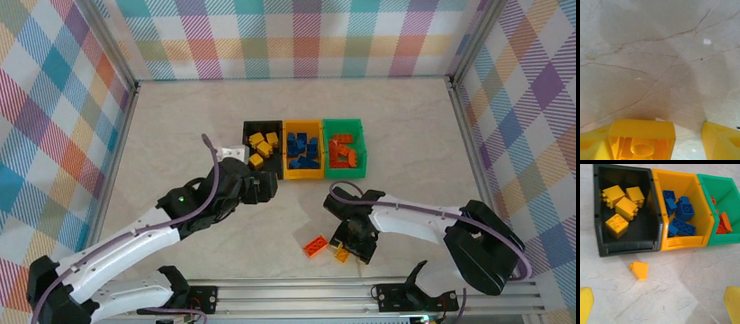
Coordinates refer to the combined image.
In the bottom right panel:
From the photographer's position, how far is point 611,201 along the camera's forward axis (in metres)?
0.287

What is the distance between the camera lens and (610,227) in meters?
0.258

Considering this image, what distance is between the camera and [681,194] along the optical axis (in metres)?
0.376

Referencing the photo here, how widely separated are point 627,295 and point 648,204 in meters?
0.201

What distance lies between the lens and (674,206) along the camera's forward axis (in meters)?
0.328

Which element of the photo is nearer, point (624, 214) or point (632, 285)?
point (632, 285)

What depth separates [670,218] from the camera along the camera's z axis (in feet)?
1.151

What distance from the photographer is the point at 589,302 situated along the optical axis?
8.7cm

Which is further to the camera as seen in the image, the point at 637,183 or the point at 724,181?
the point at 724,181

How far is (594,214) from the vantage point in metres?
0.214

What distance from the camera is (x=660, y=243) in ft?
0.881

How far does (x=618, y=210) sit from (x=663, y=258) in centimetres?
15.0

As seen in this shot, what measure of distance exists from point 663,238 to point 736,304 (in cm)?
19.3

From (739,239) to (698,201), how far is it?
154mm

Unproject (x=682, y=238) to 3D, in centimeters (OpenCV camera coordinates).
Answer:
(5.0, -1.3, 28.7)

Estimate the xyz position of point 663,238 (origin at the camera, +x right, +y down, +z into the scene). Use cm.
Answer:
(0.7, -1.0, 26.4)

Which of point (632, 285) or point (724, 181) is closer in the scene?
point (632, 285)
